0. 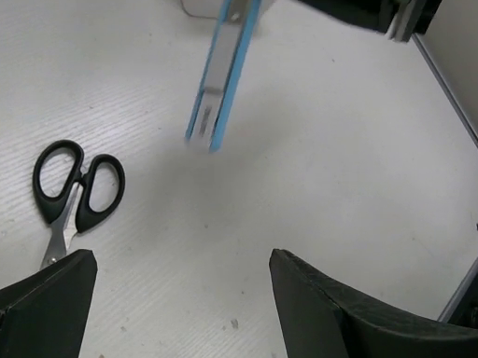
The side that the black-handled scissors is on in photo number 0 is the left.
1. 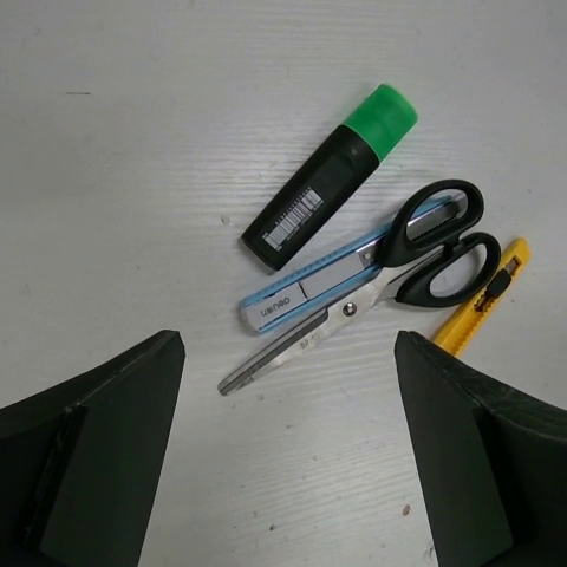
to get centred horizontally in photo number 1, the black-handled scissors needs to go left.
